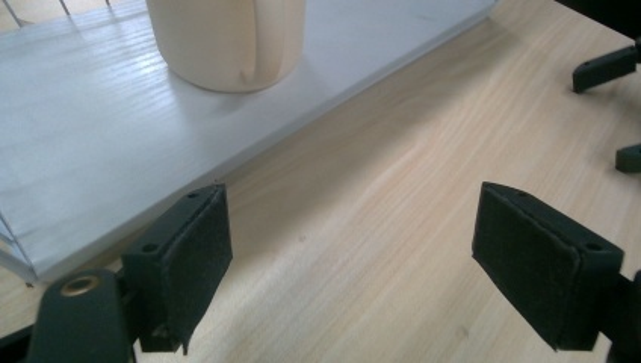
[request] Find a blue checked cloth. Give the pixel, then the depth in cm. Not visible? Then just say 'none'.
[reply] none
[request] What depth would a depth sensor at the camera report for the mug? Not visible? Then just say 'none'.
[reply] About 16.4 cm
